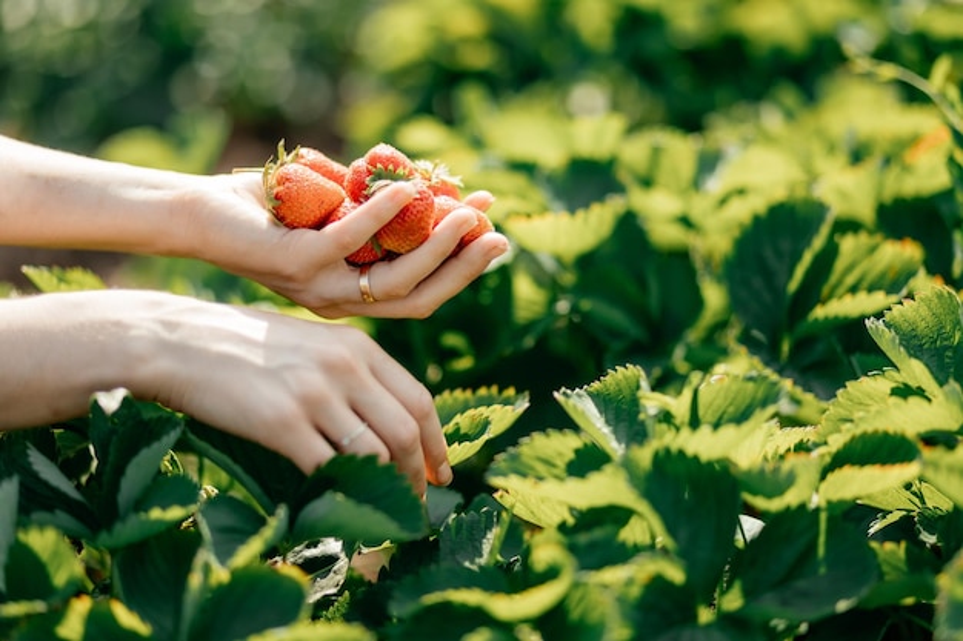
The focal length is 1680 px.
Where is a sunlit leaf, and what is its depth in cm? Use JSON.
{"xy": [494, 586], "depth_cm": 73.6}
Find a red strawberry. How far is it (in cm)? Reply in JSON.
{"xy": [299, 192], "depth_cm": 84.6}
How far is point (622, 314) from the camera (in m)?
0.991
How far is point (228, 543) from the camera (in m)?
0.736
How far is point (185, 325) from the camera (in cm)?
79.1
